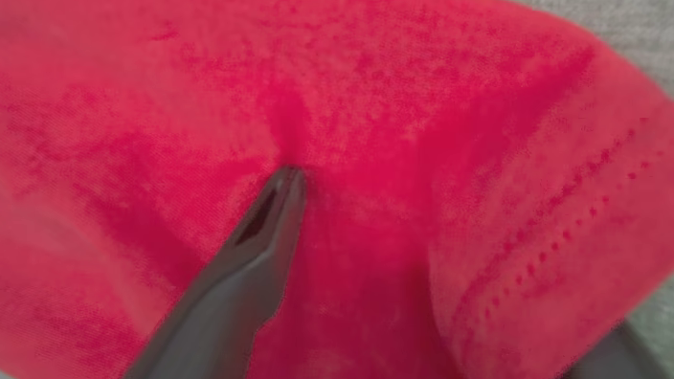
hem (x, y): (x=580, y=207)
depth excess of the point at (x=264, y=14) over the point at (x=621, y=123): 2.8 cm
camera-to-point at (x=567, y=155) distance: 7.7 cm
